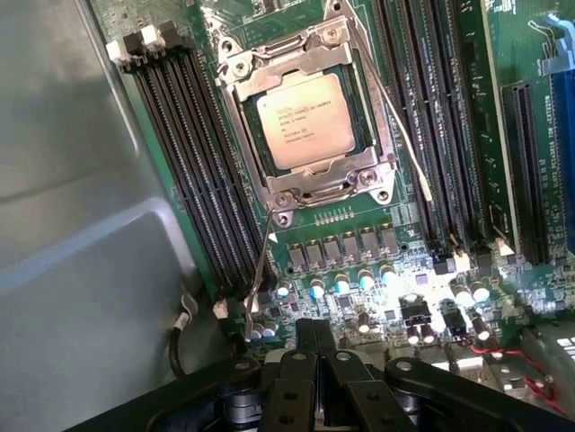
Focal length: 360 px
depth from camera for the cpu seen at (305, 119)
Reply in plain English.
The cpu seen at (305, 119) appears at a camera distance of 176 mm.
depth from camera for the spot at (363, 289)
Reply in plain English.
The spot at (363, 289) appears at a camera distance of 209 mm.
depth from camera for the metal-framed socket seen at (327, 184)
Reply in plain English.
The metal-framed socket seen at (327, 184) appears at a camera distance of 185 mm.
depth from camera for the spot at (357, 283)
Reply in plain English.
The spot at (357, 283) appears at a camera distance of 208 mm.
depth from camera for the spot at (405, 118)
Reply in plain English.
The spot at (405, 118) appears at a camera distance of 173 mm.
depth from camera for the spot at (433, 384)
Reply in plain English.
The spot at (433, 384) appears at a camera distance of 90 mm.
